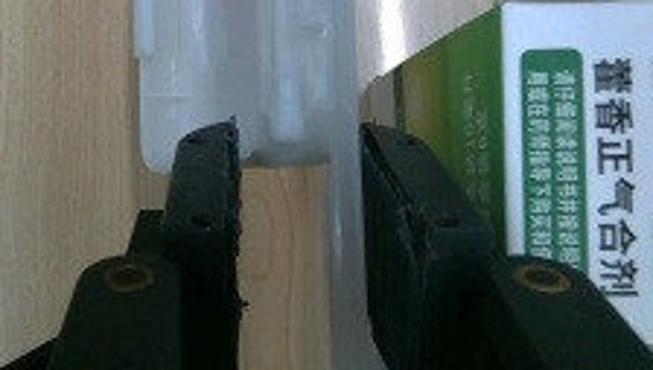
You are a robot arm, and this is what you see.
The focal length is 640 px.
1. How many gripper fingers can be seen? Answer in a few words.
Two fingers
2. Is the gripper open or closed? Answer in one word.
Open
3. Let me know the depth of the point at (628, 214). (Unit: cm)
9.5 centimeters.
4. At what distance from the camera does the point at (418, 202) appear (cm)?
7.8 centimeters.
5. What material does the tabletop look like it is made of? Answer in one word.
Wood
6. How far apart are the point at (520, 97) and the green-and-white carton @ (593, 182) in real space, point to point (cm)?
1.5 centimeters.
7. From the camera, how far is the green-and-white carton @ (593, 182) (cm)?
9.5 centimeters.
